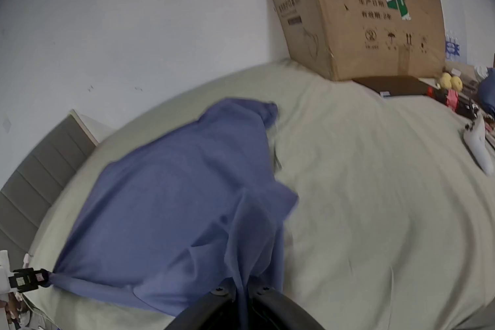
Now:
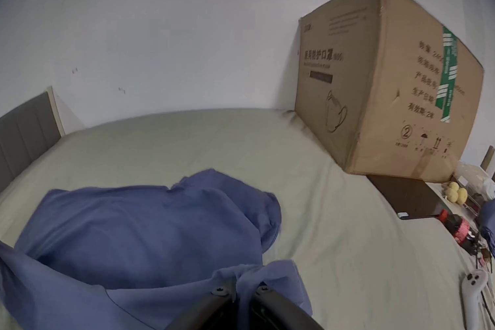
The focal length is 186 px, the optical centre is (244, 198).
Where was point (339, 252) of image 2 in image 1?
[324, 118]
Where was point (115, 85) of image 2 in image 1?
[131, 86]
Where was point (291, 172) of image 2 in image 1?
[285, 91]
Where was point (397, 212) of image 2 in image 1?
[379, 93]
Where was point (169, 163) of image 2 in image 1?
[194, 114]
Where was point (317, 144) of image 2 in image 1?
[308, 72]
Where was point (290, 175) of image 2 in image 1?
[284, 92]
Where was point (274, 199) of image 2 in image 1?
[272, 104]
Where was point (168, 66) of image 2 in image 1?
[171, 56]
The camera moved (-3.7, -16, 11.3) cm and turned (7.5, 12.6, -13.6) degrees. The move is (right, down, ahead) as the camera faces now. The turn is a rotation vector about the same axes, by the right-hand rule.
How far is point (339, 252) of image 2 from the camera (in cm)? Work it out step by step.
In image 1: (324, 118)
Lens distortion: too large to triangulate
Depth ≈ 25.4 cm
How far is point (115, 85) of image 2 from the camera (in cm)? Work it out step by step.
In image 1: (131, 86)
Lens distortion: too large to triangulate
Depth ≈ 74.1 cm
